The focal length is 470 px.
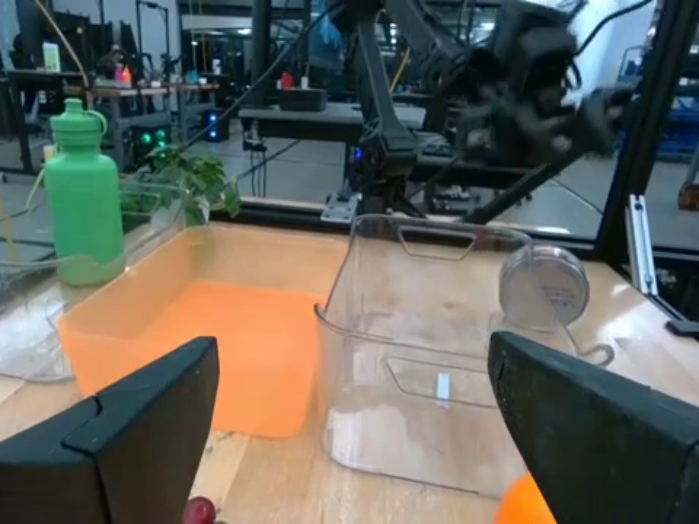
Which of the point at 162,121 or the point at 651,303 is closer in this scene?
the point at 651,303

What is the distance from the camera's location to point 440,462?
0.32m

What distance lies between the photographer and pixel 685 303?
0.75 meters

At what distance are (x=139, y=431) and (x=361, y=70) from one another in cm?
72.5

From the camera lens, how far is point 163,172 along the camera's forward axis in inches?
23.64

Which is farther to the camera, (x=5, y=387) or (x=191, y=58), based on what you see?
(x=191, y=58)

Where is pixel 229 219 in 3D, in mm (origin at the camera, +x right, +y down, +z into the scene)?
(-201, -72, 774)

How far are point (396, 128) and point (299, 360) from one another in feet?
1.31

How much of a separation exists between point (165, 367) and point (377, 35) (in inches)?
28.60

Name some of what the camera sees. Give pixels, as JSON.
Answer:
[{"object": "can", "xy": [552, 287]}]

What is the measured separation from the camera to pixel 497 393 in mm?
108

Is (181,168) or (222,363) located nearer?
(222,363)

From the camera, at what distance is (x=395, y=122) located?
686mm

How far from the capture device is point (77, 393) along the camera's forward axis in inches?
13.42

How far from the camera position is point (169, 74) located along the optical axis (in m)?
3.56

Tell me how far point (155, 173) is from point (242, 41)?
3533 millimetres

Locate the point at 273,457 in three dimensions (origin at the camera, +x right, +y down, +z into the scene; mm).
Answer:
(-51, 130, 308)

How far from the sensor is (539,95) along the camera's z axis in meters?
0.50
